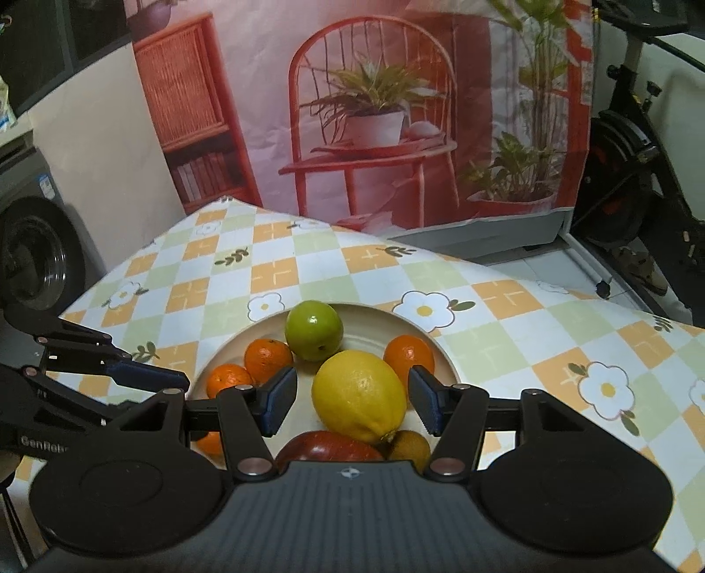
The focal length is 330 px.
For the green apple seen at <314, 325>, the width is 45 mm.
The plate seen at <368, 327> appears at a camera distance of 265 mm.
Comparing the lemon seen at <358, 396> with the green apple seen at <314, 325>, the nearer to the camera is the lemon.
